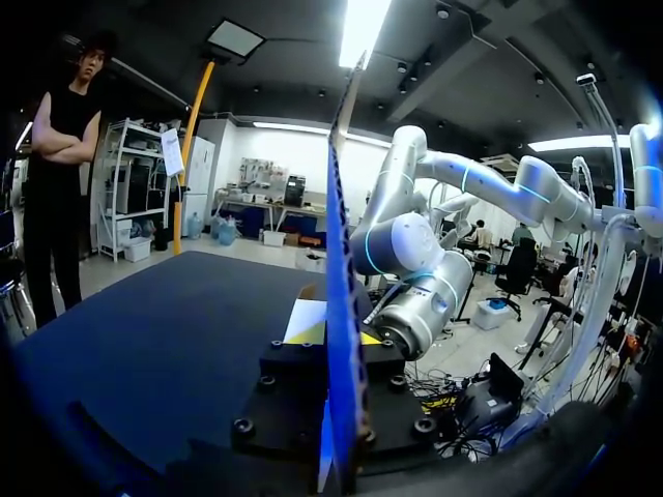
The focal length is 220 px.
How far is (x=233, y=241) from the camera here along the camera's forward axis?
381.0 centimetres

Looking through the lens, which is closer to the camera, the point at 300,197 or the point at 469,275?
the point at 469,275

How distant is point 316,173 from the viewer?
4765 mm

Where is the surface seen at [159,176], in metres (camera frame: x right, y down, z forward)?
(-3.015, -1.152, 2.768)

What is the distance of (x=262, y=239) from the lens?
13.672ft

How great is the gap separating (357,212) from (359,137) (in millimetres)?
1746

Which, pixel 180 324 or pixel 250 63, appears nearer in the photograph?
pixel 180 324

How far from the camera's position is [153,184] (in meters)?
2.669

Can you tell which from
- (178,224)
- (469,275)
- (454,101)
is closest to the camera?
(469,275)

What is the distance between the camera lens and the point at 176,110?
310.2 centimetres

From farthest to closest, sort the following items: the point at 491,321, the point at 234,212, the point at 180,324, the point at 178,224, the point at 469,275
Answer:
the point at 234,212 > the point at 491,321 > the point at 178,224 > the point at 469,275 > the point at 180,324

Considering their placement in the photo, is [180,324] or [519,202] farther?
[519,202]

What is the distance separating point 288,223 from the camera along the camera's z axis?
449.7 centimetres

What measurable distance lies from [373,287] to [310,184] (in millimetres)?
3125

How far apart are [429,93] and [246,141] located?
412.8 cm

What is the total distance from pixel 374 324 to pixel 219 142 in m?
5.075

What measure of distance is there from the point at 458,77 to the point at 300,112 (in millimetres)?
3259

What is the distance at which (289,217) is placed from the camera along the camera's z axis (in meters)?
4.491

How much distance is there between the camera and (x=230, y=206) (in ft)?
14.311

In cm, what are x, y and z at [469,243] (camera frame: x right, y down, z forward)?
(299.7, 1.8, 414.3)

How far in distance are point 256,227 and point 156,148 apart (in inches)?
101.26

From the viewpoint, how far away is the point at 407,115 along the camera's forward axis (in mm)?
4180

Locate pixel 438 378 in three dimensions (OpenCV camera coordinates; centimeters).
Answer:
(72.9, 93.9, 117.2)
